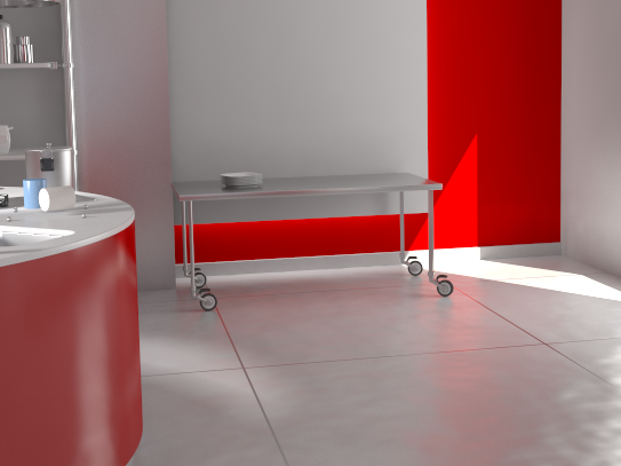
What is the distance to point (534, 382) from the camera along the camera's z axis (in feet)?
14.5

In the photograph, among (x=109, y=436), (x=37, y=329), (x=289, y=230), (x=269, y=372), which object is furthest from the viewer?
(x=289, y=230)

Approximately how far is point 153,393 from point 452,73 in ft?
11.7

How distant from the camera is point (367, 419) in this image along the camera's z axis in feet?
13.2

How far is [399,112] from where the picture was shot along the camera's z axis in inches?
263

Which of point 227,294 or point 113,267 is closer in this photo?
point 113,267

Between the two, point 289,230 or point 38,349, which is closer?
point 38,349

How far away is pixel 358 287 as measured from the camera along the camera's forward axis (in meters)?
6.41

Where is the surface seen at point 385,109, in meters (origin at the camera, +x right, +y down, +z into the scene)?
(0.50, -0.82, 6.65)

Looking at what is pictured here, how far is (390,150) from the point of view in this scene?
6.70m

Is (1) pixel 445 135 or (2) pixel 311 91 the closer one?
(2) pixel 311 91

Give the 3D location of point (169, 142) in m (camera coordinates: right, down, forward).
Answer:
(-0.88, -0.57, 6.34)

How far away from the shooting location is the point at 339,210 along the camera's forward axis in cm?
669

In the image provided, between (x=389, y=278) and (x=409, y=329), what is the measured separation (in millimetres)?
1301

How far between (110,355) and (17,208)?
0.77m

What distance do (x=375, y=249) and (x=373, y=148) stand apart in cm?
79

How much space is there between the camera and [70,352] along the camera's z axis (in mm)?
2996

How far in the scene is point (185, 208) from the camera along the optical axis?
6497 millimetres

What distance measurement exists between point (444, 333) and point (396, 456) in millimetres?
1696

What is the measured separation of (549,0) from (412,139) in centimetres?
148

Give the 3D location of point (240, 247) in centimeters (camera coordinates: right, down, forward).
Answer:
(-47, 10, 691)

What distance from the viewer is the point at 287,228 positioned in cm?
695

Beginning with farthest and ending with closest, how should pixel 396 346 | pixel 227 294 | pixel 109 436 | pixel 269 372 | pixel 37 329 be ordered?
pixel 227 294 > pixel 396 346 > pixel 269 372 > pixel 109 436 > pixel 37 329
